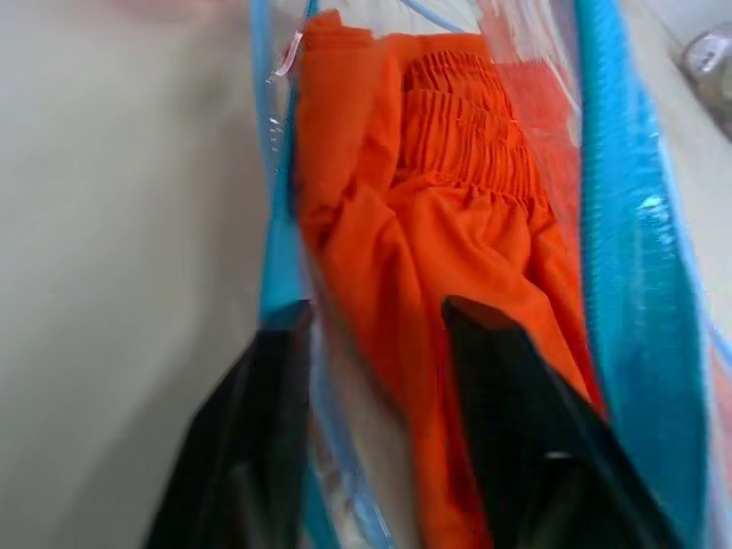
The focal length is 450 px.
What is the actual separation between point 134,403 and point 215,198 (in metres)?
0.064

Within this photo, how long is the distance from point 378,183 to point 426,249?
24 millimetres

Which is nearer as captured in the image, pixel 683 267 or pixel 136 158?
pixel 683 267

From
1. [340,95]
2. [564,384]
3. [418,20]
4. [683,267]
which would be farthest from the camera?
[418,20]

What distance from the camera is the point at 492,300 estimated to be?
0.403 ft

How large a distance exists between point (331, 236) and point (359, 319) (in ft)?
0.073

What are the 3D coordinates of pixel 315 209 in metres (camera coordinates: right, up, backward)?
(-0.011, 0.016, -0.115)

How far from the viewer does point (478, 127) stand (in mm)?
155

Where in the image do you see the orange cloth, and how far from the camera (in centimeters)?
[458, 219], 13.2 centimeters

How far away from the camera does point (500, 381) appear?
0.232 ft

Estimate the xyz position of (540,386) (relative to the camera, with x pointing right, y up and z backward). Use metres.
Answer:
(0.027, -0.017, -0.067)

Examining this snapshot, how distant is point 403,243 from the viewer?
4.62 inches

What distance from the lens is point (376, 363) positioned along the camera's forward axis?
0.112m

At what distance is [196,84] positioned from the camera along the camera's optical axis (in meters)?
0.159

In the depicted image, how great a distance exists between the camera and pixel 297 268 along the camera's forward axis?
0.118m

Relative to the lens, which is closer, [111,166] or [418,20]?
[111,166]

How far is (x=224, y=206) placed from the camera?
13.8 centimetres

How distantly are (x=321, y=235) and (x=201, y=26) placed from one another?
116 mm
